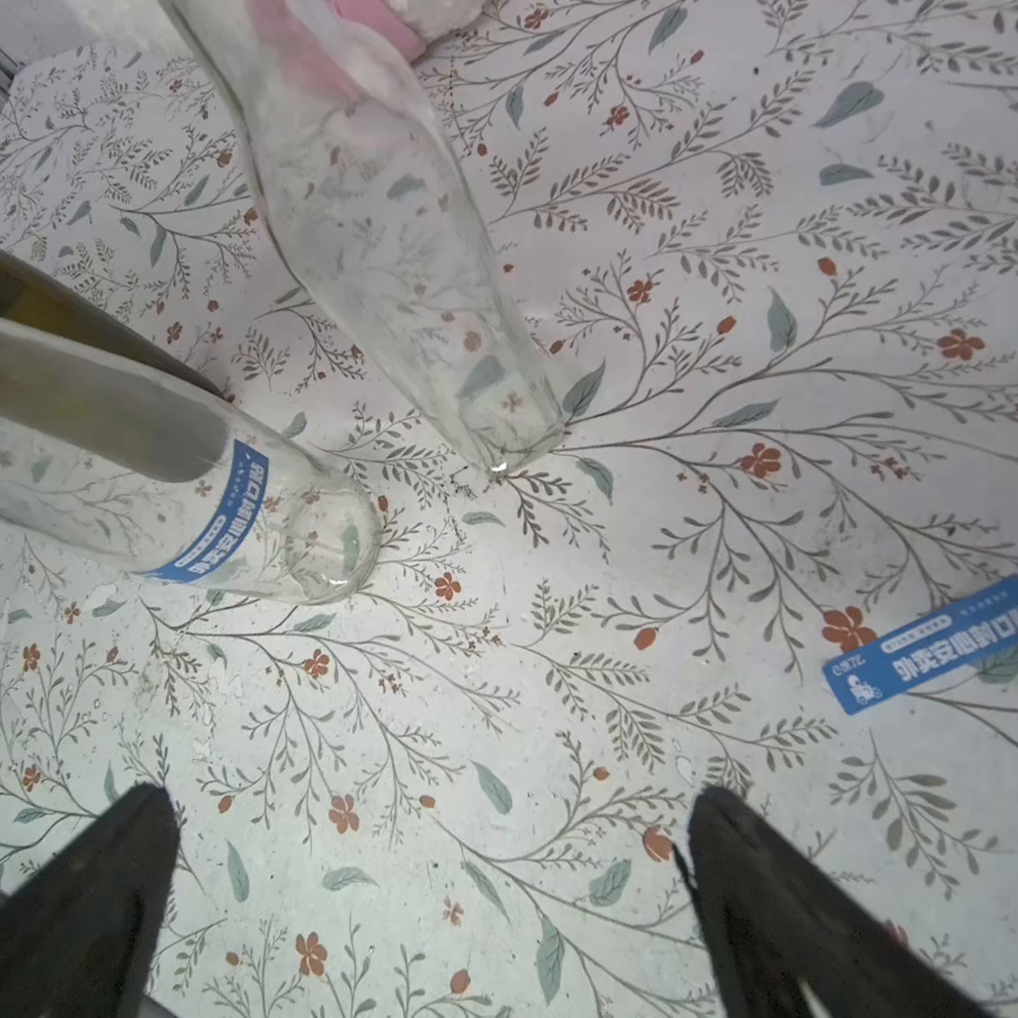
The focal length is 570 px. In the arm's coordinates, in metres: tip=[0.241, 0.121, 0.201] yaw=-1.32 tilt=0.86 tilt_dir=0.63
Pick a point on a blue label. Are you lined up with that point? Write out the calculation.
Blue label: at (994, 620)
Spot straight below the gripper: (598, 746)
Gap right in the image ≈ 0.154 m
Gap up in the image ≈ 0.048 m
Image right, in the arm's axes = (cos(yaw), sin(yaw)) = (cos(-1.32), sin(-1.32)) = (0.248, -0.969)
Image up, in the arm's axes = (-sin(yaw), cos(yaw)) = (0.969, 0.248)
Move = gap right * image right + gap up * image up = 0.154 * (0.248, -0.969) + 0.048 * (0.969, 0.248) = (0.085, -0.137) m
Goal = tip + move = (0.241, 0.121) + (0.085, -0.137) = (0.326, -0.016) m
Distance to move = sqrt(0.085^2 + (-0.137)^2) = 0.161 m
Lined up (within 0.02 m)? 0.161 >= 0.02, so no
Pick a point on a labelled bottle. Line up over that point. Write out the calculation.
Labelled bottle: at (27, 422)
Spot straight below the gripper: (598, 746)
Gap right in the image ≈ -0.137 m
Gap up in the image ≈ 0.093 m
Image right, in the arm's axes = (cos(yaw), sin(yaw)) = (cos(-1.32), sin(-1.32)) = (0.248, -0.969)
Image up, in the arm's axes = (-sin(yaw), cos(yaw)) = (0.969, 0.248)
Move = gap right * image right + gap up * image up = -0.137 * (0.248, -0.969) + 0.093 * (0.969, 0.248) = (0.056, 0.156) m
Goal = tip + move = (0.241, 0.121) + (0.056, 0.156) = (0.297, 0.277) m
Distance to move = sqrt(0.056^2 + 0.156^2) = 0.166 m
Already lined up (within 0.02 m)? 0.166 >= 0.02, so no
